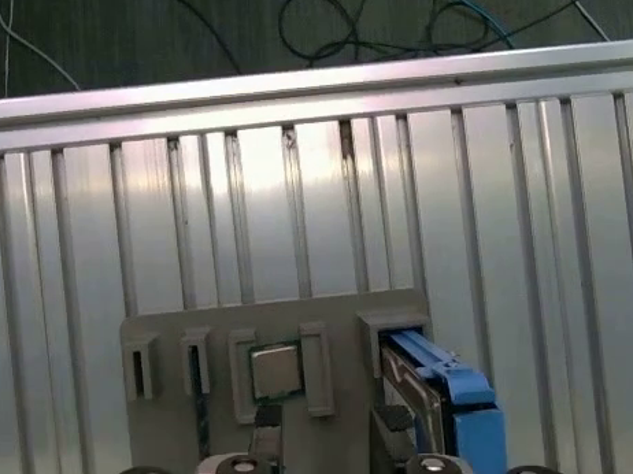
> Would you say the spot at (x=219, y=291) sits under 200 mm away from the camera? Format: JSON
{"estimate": false}
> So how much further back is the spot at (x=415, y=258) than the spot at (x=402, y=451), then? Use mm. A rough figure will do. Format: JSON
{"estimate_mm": 258}
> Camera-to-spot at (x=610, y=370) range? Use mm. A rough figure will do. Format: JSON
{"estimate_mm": 394}
